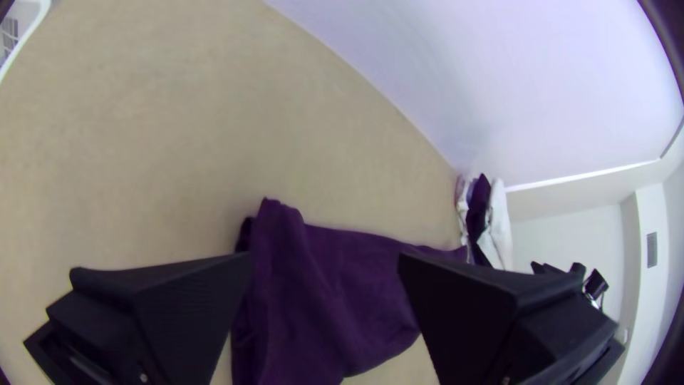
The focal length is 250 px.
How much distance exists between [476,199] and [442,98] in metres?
0.30

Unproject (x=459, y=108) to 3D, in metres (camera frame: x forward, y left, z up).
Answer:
(0.547, -0.355, 0.232)

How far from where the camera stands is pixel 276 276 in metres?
0.23

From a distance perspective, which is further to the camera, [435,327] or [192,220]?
[192,220]

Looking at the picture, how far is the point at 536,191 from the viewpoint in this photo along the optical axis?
2.978ft

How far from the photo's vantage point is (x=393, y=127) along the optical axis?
44.7 centimetres

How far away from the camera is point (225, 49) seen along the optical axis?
8.73 inches

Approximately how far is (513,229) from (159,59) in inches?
87.65

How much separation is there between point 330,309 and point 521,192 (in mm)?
1228

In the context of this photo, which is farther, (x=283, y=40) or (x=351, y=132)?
(x=351, y=132)

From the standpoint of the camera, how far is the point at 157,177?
0.548ft

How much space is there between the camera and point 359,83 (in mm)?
392

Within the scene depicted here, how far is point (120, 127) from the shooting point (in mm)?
144

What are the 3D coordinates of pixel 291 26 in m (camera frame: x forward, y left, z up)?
(0.297, 0.050, 0.252)

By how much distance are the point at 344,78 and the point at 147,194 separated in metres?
0.33

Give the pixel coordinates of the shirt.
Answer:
(334,292)

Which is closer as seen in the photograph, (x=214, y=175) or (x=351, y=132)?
(x=214, y=175)

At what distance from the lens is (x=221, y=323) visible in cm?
7.6
